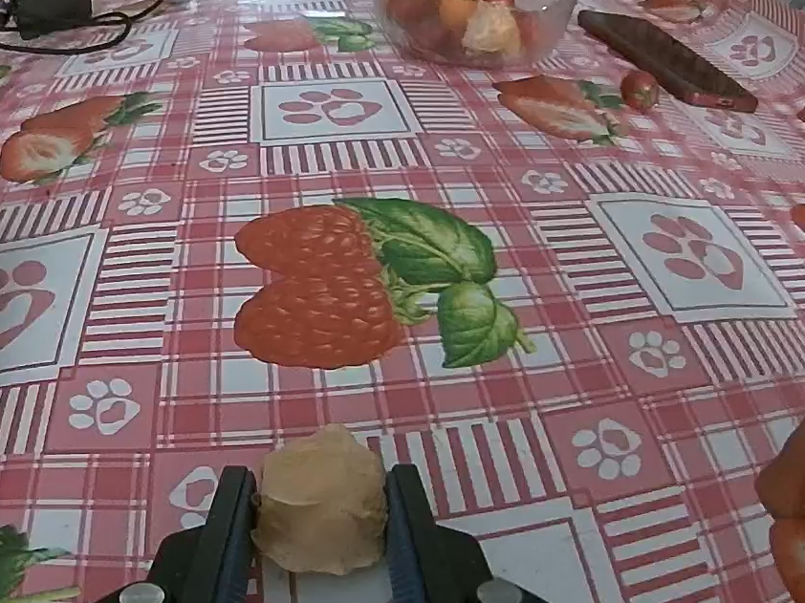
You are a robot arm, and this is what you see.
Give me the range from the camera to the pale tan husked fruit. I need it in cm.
About 10.4 cm.
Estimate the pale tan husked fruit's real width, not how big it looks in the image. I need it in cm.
2.4 cm wide.
